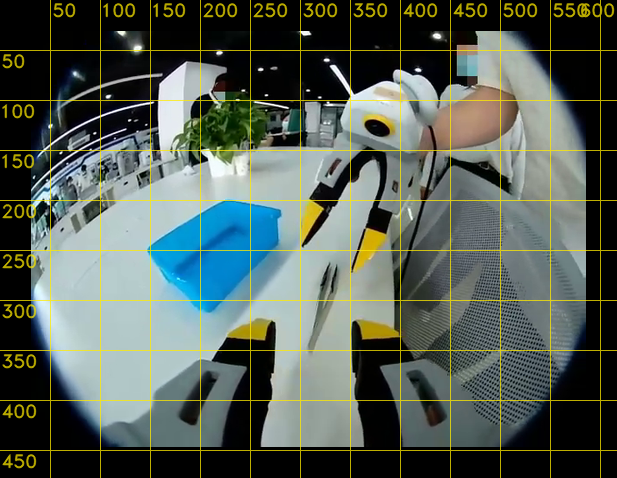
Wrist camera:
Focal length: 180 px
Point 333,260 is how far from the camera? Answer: 246 mm
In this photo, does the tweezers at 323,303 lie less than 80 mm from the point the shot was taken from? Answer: no
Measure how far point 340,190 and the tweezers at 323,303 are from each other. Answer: 120 mm
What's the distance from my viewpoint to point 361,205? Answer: 405 mm
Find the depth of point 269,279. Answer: 214 mm
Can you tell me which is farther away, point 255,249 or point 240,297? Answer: point 255,249
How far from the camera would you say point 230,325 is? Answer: 158 mm
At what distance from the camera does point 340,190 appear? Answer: 182 mm
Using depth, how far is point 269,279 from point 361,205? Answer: 284 mm
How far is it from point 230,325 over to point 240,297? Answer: 38 mm
